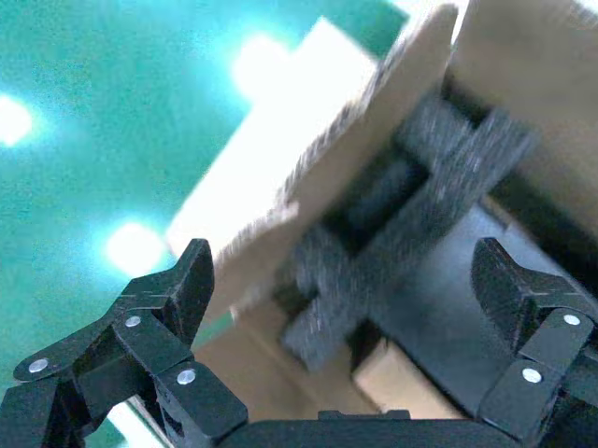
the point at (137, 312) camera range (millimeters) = 111
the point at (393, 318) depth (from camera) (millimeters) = 417
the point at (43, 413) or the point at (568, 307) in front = point at (43, 413)
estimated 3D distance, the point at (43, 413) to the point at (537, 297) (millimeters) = 124
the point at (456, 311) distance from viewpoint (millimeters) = 398
